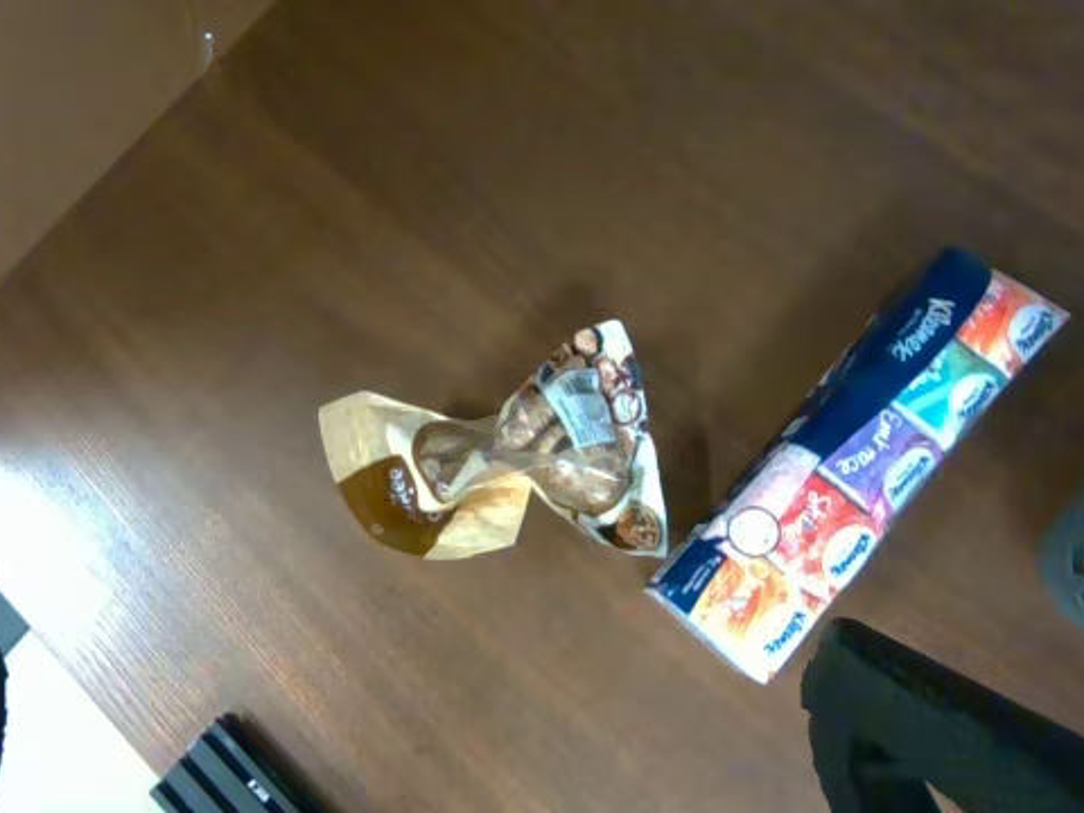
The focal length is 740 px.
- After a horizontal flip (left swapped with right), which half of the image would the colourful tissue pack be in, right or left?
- left
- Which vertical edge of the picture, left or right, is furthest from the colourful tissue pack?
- left
